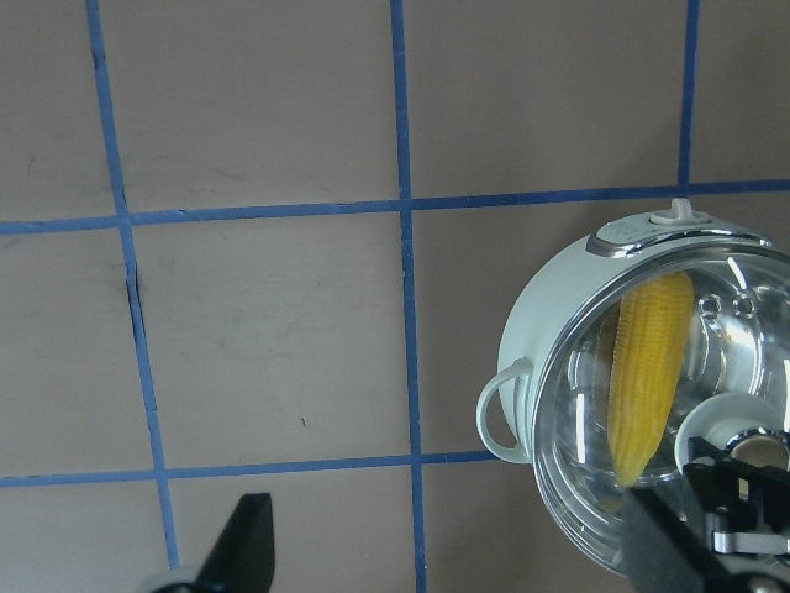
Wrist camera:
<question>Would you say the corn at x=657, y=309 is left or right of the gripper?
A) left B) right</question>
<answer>B)</answer>
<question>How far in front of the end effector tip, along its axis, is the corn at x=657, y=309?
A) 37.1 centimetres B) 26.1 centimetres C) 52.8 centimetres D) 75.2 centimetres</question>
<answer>B)</answer>
